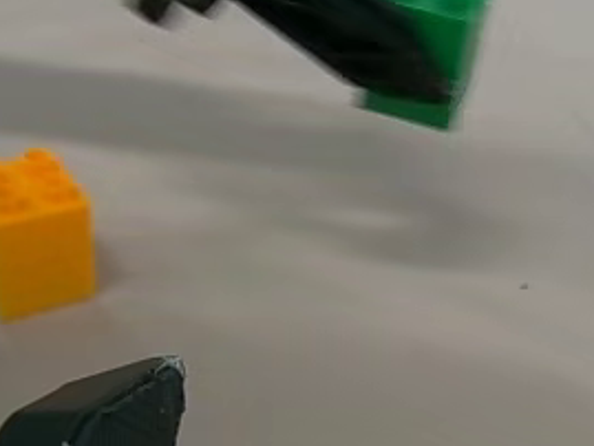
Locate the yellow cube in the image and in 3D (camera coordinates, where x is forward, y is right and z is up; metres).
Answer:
(29, 226), at (0.267, -0.076, -0.001)

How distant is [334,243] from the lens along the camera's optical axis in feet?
1.096

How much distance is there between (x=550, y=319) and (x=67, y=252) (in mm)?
170

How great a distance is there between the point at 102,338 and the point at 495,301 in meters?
0.140

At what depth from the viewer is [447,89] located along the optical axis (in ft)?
0.917

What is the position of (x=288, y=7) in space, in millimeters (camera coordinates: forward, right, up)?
(261, -2, 62)

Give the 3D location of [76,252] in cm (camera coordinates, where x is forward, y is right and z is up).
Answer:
(28.1, -6.7, -1.0)

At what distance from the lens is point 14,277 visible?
0.273 meters

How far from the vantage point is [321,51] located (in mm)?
271

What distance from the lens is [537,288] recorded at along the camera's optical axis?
1.089 ft

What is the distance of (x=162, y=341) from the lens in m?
0.283

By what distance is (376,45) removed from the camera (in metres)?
0.265

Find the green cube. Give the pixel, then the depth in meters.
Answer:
[429,32], 0.272 meters

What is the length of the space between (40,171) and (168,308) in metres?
0.058

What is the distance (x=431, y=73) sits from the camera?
27.4cm
